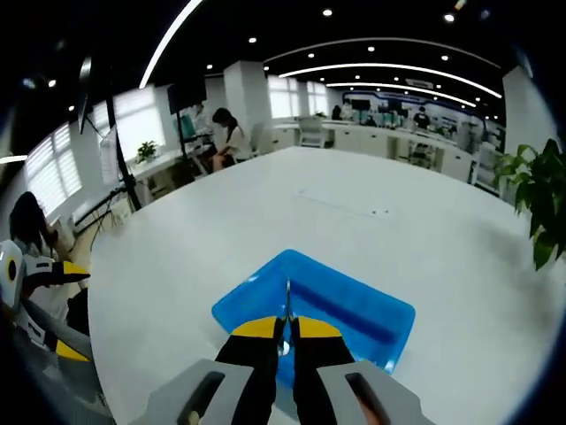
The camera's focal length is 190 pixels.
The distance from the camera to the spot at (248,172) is 28 in.
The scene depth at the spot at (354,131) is 87 in.
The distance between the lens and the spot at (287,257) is 9 in.
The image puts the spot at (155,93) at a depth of 101 in.
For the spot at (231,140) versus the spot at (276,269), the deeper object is the spot at (231,140).
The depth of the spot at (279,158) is 33 in.
